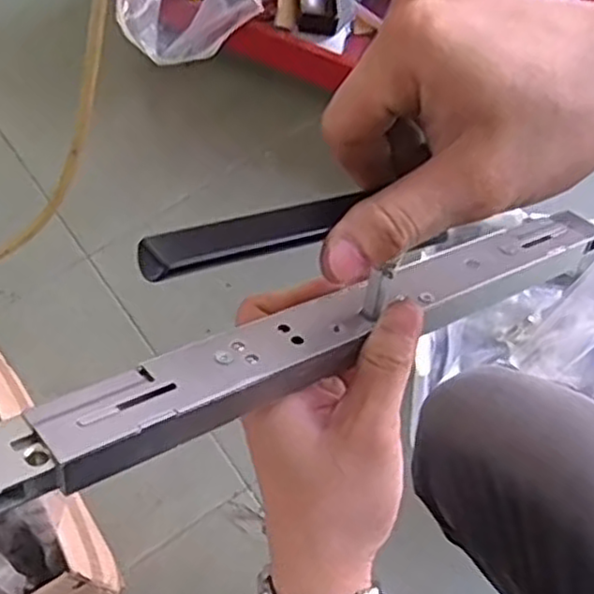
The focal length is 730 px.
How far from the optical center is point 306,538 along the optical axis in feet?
0.964

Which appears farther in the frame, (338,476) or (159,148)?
(159,148)

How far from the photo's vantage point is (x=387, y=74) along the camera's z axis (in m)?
0.263

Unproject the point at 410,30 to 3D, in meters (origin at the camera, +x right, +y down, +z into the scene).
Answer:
(0.038, -0.086, 0.257)

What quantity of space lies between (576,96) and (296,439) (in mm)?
162

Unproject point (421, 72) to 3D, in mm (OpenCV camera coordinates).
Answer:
(42, -74, 258)

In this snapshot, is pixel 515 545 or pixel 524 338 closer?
pixel 515 545

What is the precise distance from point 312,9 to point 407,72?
893 millimetres

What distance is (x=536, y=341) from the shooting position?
3.095ft

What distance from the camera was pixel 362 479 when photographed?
11.58 inches

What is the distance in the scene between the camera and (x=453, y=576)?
0.819 m

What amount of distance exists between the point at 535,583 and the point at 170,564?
495 millimetres

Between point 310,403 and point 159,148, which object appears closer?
point 310,403

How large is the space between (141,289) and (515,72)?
845 millimetres

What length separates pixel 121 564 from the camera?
0.873 metres

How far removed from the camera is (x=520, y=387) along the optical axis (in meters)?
0.630

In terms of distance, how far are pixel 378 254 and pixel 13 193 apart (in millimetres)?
959

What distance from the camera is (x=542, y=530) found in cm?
55.0

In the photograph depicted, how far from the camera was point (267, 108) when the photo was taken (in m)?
1.140

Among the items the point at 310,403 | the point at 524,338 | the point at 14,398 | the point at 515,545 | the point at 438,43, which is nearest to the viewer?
the point at 438,43

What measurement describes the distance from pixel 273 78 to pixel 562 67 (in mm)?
900

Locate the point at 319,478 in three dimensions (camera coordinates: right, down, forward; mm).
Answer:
(9, 75, 294)

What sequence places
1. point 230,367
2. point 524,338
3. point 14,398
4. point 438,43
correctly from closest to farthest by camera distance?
point 438,43
point 230,367
point 14,398
point 524,338
